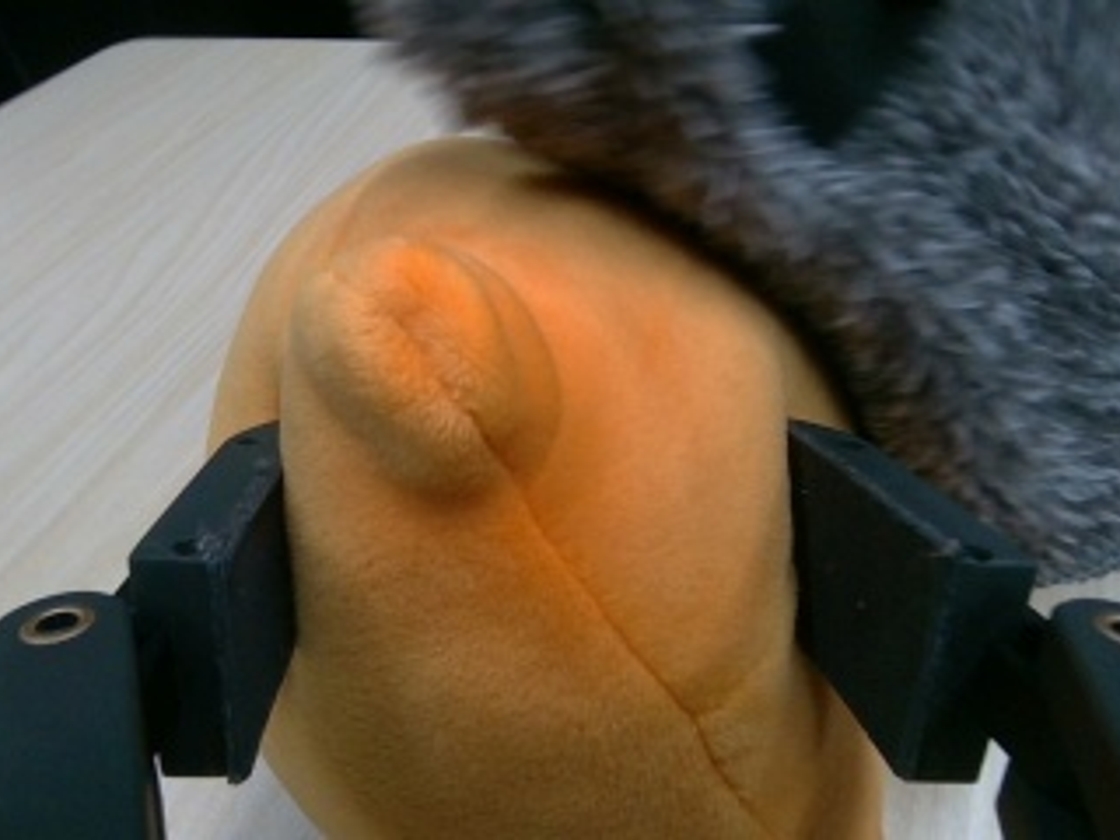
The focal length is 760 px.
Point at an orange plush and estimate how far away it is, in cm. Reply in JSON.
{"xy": [530, 383], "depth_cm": 7.2}
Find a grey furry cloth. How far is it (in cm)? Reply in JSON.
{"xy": [985, 362], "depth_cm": 10.2}
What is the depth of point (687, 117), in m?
0.08
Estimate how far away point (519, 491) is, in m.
0.07
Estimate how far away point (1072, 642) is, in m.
0.06
